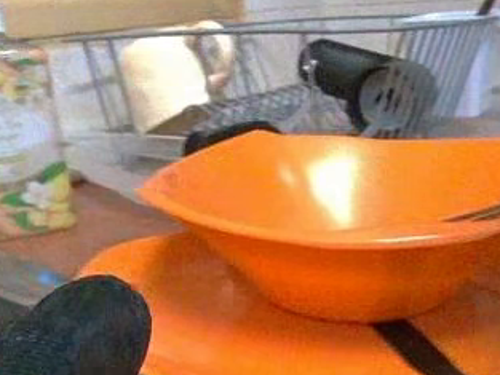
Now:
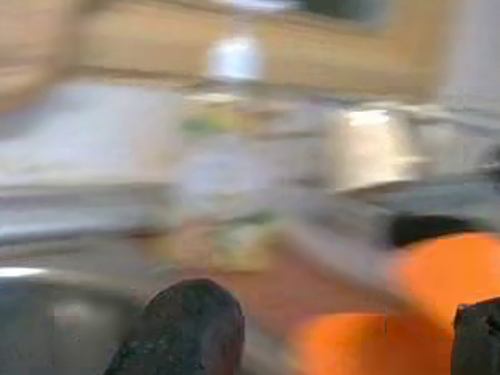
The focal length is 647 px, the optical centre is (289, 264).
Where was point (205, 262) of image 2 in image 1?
[3, 233]
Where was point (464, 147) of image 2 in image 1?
[277, 60]
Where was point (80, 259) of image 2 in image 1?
out of view
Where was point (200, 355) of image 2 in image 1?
on the gripper
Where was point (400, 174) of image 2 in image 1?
[196, 97]
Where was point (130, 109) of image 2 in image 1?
out of view
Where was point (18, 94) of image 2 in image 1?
out of view
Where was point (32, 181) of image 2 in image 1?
out of view
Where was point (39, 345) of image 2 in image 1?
out of view
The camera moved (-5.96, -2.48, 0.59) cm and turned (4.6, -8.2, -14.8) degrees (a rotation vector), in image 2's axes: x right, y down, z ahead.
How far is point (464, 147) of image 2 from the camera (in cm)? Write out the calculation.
In image 1: (277, 60)
Lens distortion: small
Without the rotation = (277, 60) rotated by (-4.6, 8.2, 14.8) degrees = (414, 129)
Disparity in x = 414 − 464 = -50 px
Pixels from centre = 414 − 289 = 125 px
Depth = (focal length × move right − pixels from centre × move ahead) / disparity = (647 × (-5.96) − 125 × 0.59) / (-50) = (-3856.12 − 73.75) / (-50) = -3929.87 / (-50) = 78.6 cm
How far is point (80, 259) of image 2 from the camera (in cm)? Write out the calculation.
In image 1: out of view, so can't triangulate
Depth by eye ≈ 41.7 cm
